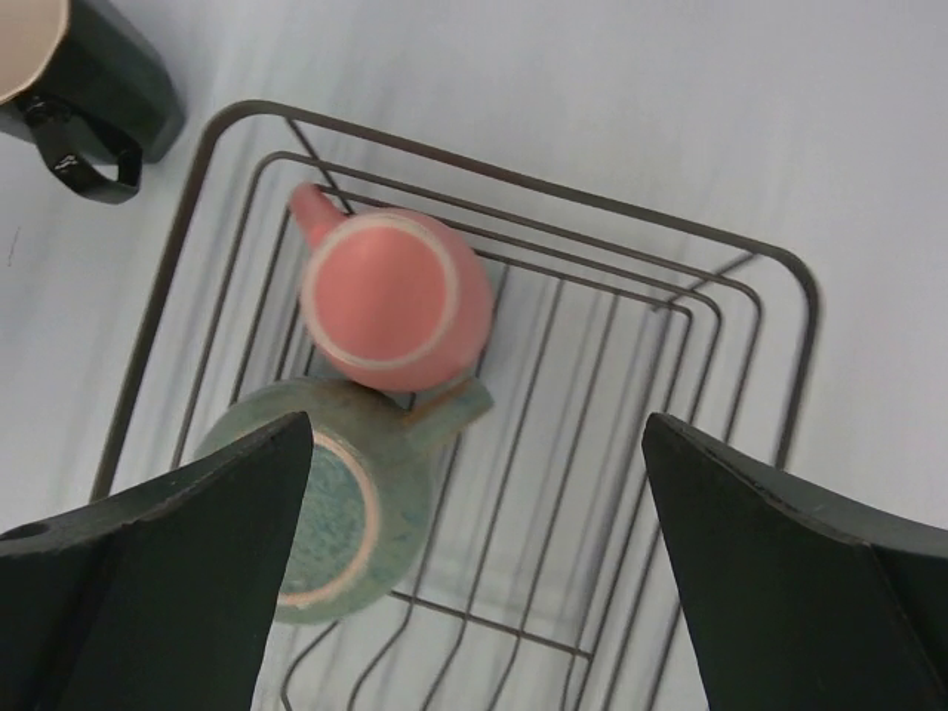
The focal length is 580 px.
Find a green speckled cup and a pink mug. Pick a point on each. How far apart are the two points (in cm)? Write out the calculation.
Green speckled cup: pixel (371, 488), depth: about 22.5 cm
Pink mug: pixel (396, 299), depth: about 20.9 cm
Gap in the image plane: about 7.2 cm
Depth gap = 22.5 - 20.9 = 1.6 cm
Straight-line distance = sqrt(gap in the image plane^2 + depth gap^2) = sqrt(7.2^2 + 1.6^2) = 7.4 cm
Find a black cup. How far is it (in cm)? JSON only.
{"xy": [104, 104], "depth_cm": 26.6}
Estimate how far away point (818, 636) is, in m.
0.07
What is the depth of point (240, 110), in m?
0.23
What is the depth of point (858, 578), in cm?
6.5
